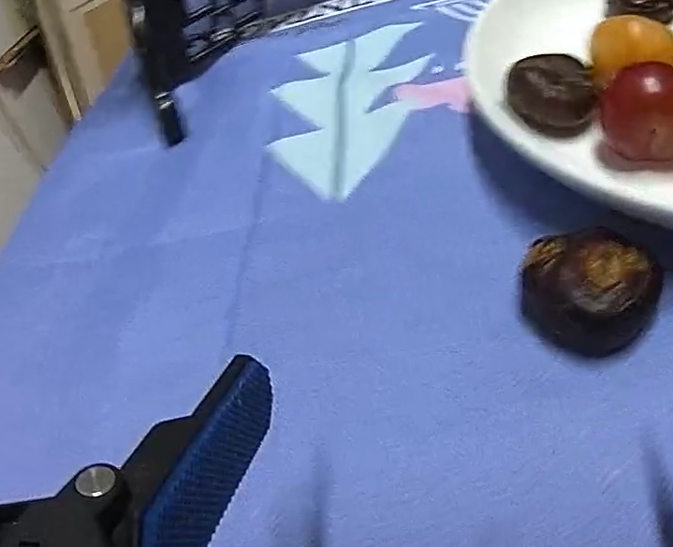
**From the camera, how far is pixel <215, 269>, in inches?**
10.1 in.

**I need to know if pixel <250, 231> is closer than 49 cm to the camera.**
Yes.

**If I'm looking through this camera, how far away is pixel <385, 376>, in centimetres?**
18.9 cm.

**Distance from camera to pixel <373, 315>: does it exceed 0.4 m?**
No.

